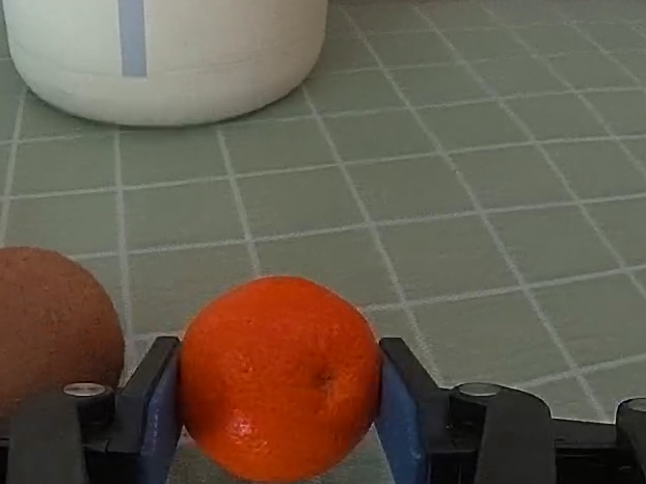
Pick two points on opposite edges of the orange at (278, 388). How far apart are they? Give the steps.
True span ≈ 3.6 cm
Edge pixels: (278, 276), (278, 482)
Span in pixels = 482 − 276 = 206 px
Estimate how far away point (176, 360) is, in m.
0.127
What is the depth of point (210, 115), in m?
0.270
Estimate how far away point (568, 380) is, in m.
0.182
